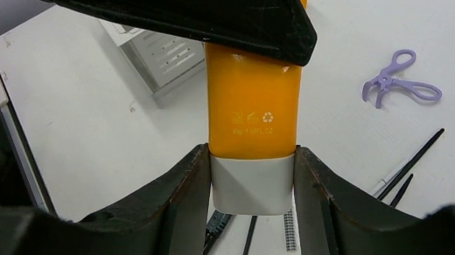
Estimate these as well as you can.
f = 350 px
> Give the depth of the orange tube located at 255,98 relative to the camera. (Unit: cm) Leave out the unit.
12.6
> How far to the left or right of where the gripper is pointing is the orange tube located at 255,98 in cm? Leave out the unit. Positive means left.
-0.1
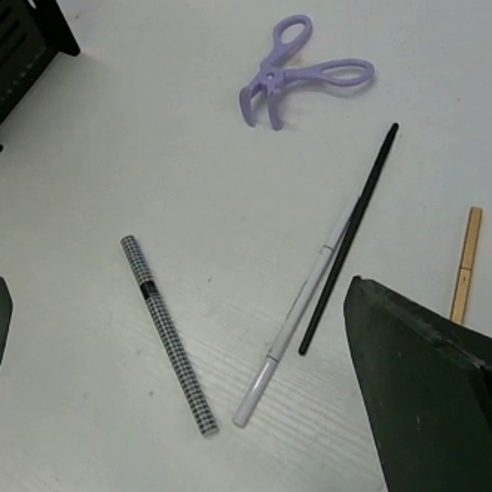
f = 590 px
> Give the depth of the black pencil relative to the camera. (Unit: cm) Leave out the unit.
34.5
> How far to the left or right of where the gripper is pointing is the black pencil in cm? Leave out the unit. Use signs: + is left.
-10.3
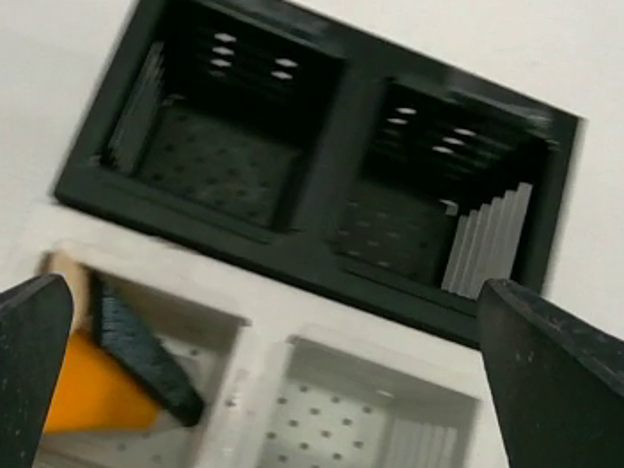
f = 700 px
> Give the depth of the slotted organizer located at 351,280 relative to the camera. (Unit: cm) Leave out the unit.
25.2
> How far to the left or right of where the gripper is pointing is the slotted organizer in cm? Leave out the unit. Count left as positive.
-2.4
